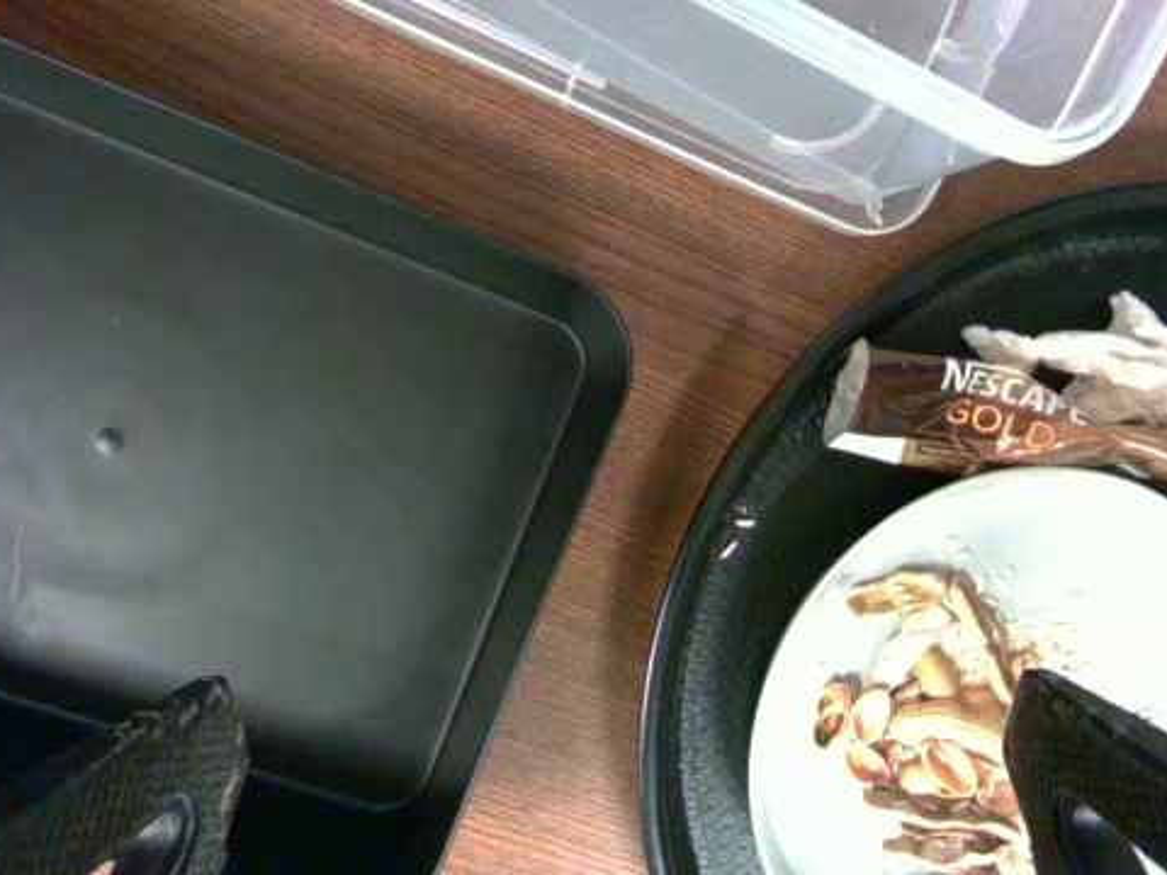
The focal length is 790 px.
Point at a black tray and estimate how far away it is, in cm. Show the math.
Location: (237, 402)
Opposite edges: (15, 767), (259, 150)
Apparent size = √((259 − 15)² + (767 − 150)²) = 663 px
Actual size ≈ 19.1 cm
Depth = focal length × actual size / apparent size = 790 × 19.1 / 663 = 22.8 cm
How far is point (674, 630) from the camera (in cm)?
24.8
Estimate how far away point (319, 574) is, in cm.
24.5
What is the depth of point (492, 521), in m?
0.251
